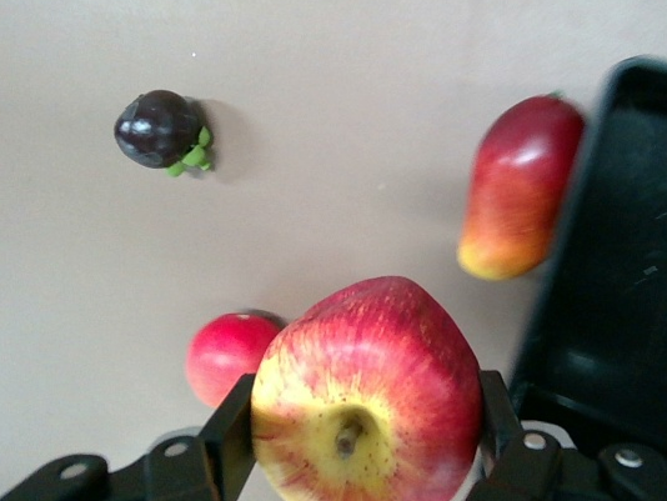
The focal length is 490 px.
Prompt: When the dark purple fruit at (158,128) is pulled away from the apple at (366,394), which side of the dark purple fruit at (158,128) goes last, right or left?
Response: right

Prompt: Is `depth(the dark purple fruit at (158,128)) - depth(the apple)` negative or positive?
Response: positive

Prompt: Between the claim that the dark purple fruit at (158,128) is further left than the apple and the claim that the apple is further left than the dark purple fruit at (158,128), which is correct, the first claim or the second claim?
Response: the first claim

Prompt: Is the sign of range_to(the apple) minus range_to(the dark purple fruit at (158,128)) positive or negative?
Response: negative

